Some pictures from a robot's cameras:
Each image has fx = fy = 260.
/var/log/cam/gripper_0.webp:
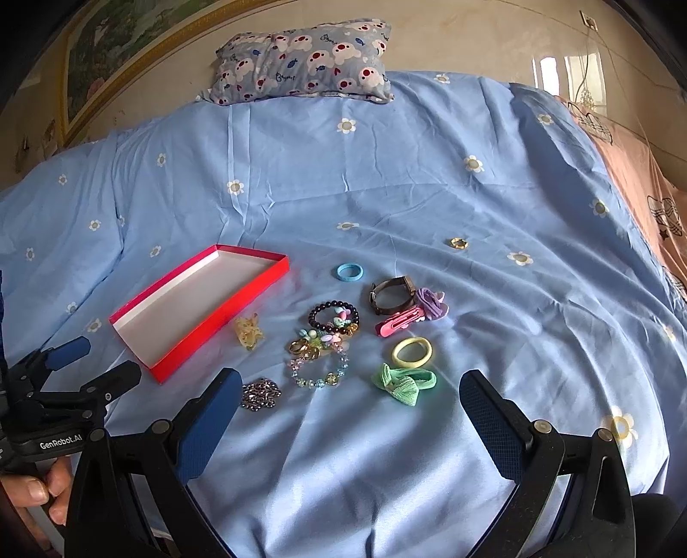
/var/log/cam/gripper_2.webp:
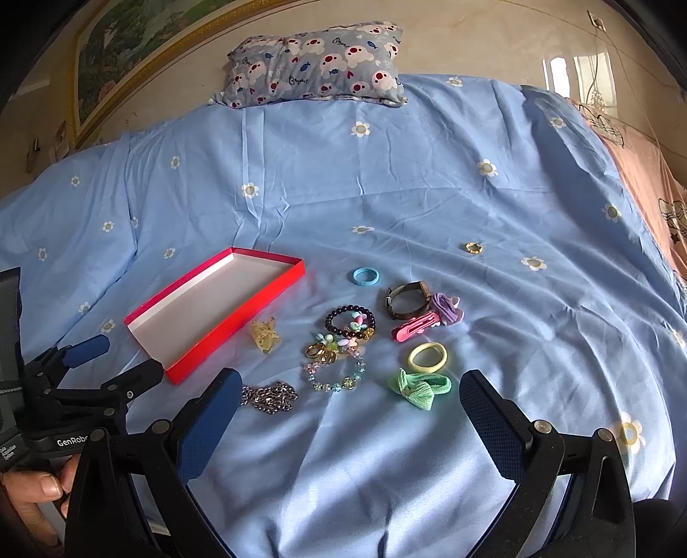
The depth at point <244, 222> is sixty-four centimetres.
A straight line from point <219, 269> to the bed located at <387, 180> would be forty-three centimetres long.
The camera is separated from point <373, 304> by thirty-five centimetres.
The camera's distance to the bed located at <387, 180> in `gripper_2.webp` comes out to fifty-eight centimetres.
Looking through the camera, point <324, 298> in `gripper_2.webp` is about thirty-eight centimetres away.
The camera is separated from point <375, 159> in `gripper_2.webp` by fifty-eight centimetres.
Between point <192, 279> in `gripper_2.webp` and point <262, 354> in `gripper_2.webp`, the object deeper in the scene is point <192, 279> in `gripper_2.webp`.
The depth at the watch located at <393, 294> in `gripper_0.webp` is thirty-four centimetres.
